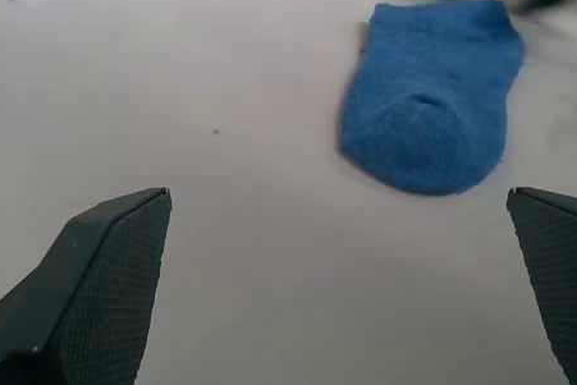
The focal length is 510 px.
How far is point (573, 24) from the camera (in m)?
0.33
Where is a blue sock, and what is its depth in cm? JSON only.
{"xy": [425, 106], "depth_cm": 20.3}
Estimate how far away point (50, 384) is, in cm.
5.8
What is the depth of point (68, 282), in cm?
6.5
